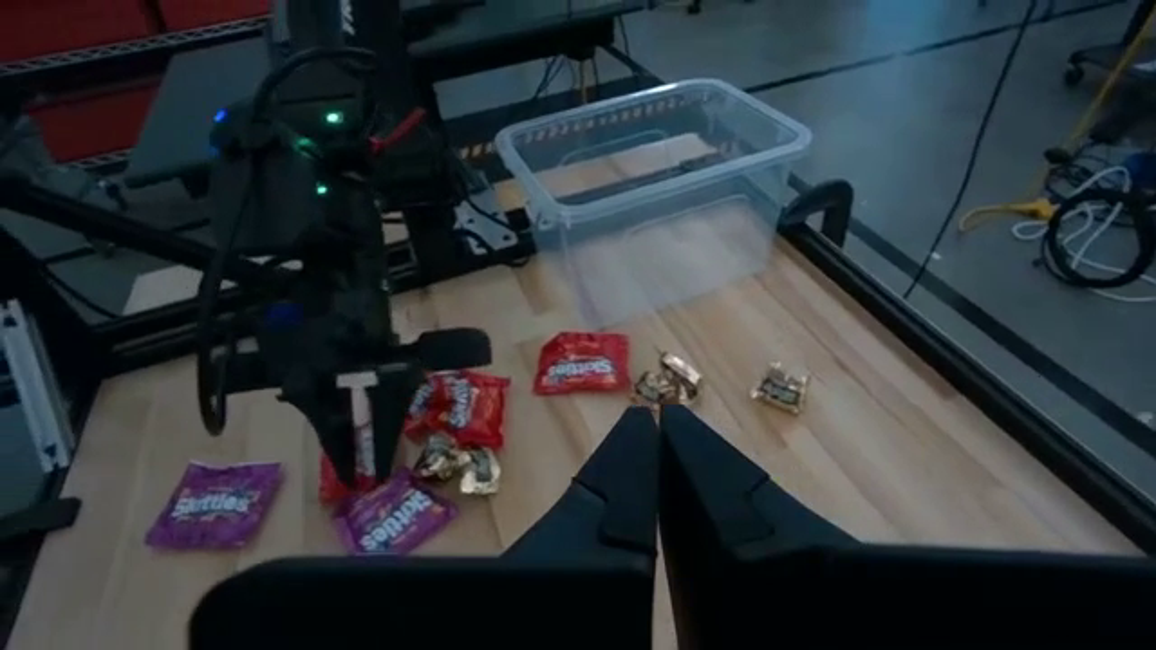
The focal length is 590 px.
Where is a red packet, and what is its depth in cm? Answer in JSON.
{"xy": [584, 362], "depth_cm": 53.1}
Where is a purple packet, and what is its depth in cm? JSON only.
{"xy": [210, 517], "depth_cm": 44.3}
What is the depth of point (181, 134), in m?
0.85
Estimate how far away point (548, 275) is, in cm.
64.3
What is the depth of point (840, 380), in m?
0.50
